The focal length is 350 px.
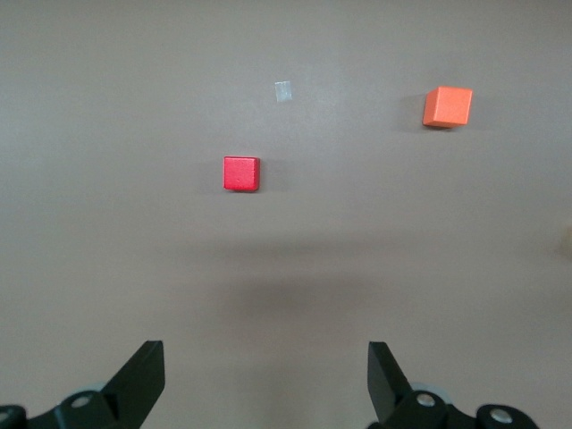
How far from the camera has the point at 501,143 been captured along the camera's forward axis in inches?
21.44

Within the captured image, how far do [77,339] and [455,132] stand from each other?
73.9 cm

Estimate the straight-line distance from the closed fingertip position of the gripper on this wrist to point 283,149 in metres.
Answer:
0.426

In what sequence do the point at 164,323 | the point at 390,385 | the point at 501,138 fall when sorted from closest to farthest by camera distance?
the point at 390,385, the point at 501,138, the point at 164,323

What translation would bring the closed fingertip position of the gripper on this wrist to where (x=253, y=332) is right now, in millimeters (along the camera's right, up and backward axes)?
(-52, -138, -444)

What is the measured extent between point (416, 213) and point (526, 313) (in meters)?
0.265

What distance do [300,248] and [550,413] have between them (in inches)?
21.46

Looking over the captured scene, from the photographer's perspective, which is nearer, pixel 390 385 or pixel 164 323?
pixel 390 385

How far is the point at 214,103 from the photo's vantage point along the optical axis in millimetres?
544

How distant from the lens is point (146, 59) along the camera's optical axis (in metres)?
0.535

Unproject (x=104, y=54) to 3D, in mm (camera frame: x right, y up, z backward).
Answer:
(-289, 255, -536)

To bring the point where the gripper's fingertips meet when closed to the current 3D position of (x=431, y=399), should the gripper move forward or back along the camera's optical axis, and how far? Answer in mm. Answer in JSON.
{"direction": "back", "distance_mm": 61}

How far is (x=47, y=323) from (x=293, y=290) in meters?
0.446

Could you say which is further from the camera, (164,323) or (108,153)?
(164,323)

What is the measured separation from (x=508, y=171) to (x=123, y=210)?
0.633 m

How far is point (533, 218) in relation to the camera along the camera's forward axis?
1.848 ft

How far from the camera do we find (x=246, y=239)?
58.1cm

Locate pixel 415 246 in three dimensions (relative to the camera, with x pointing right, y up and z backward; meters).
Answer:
(0.210, -0.047, -0.576)

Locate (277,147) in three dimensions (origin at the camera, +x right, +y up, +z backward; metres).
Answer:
(-0.018, 0.114, -0.554)

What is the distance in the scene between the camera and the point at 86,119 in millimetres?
553

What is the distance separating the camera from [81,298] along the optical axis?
606 millimetres

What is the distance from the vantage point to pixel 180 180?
1.859ft

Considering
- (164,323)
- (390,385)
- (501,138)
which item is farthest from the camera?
(164,323)

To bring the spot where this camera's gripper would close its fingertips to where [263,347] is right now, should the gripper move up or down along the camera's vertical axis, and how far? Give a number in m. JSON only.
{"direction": "down", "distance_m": 0.167}

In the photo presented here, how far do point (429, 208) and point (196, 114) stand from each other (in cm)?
40.5

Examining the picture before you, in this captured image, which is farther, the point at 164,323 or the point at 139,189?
the point at 164,323

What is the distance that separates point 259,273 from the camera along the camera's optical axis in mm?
590
